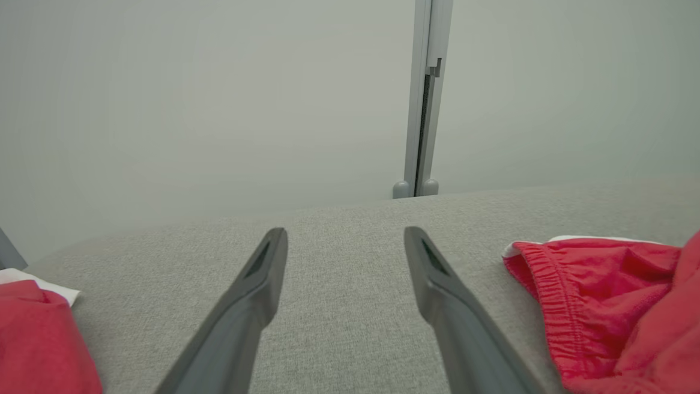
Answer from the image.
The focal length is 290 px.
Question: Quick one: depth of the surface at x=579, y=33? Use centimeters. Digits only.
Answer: 60.2

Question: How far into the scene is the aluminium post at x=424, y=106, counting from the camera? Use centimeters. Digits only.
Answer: 65.9

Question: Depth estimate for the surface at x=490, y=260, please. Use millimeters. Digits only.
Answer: 253

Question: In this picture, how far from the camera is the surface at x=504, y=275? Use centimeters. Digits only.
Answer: 23.5

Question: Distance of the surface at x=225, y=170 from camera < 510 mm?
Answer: Nope.

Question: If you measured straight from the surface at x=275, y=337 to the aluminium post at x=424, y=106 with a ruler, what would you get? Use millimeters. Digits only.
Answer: 591

